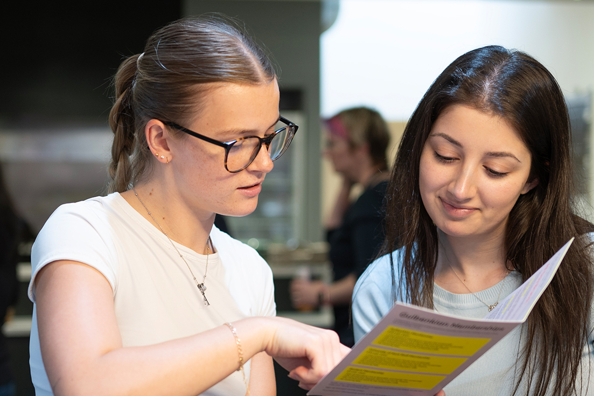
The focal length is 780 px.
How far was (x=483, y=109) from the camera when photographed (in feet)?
4.47

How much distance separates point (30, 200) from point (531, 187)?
16.8 ft

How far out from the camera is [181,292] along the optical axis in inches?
47.7

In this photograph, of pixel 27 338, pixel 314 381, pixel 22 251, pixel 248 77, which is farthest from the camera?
pixel 22 251

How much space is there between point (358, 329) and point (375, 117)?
1.83 meters

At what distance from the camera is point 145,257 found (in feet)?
3.90

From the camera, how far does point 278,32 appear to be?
249 inches

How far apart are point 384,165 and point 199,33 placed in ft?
6.79

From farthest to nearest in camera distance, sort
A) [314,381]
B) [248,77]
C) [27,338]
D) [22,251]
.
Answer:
[22,251]
[27,338]
[248,77]
[314,381]

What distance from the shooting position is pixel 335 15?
6.01 meters

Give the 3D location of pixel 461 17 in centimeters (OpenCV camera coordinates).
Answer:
(119, -130, 562)

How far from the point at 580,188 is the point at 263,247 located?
4.28 meters

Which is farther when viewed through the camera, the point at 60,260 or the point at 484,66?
the point at 484,66

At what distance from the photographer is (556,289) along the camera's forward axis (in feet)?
4.41

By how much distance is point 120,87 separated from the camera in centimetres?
139

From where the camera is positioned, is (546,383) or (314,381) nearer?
(314,381)

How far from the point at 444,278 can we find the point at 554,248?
216 millimetres

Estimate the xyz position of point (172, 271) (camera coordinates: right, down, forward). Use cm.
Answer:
(-19, 11, 122)

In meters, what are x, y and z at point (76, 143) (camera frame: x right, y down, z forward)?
(-1.67, -0.42, 5.96)

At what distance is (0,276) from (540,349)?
7.30 ft

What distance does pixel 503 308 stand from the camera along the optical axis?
100 cm

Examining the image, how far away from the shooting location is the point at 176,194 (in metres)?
1.26
